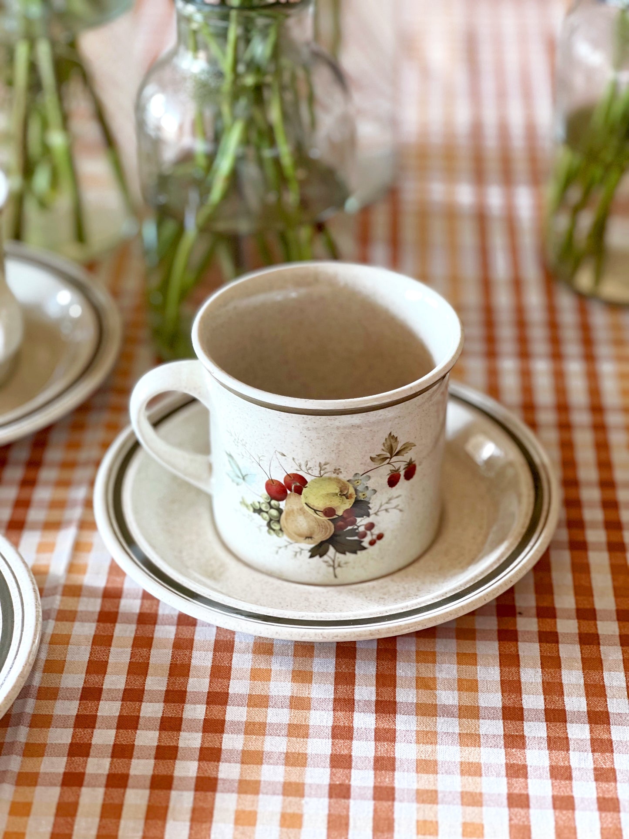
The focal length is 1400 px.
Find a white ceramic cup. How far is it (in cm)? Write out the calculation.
Pixel: (308, 444)
Opposite edges: (294, 265), (336, 582)
Apparent size = sqrt((336 - 294)**2 + (582 - 265)**2) = 320 px
Physical size ~ 10.1 cm
Depth = focal length * physical size / apparent size = 1400 * 10.1 / 320 = 44.2 cm
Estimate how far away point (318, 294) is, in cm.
47.6
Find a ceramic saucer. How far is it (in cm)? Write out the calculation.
Pixel: (386, 606)
Opposite edges: (107, 545), (553, 522)
Apparent size = sqrt((553 - 107)**2 + (545 - 522)**2) = 447 px
Physical size ~ 14.8 cm
Depth = focal length * physical size / apparent size = 1400 * 14.8 / 447 = 46.4 cm
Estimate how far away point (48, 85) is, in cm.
60.3
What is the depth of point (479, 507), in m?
0.49
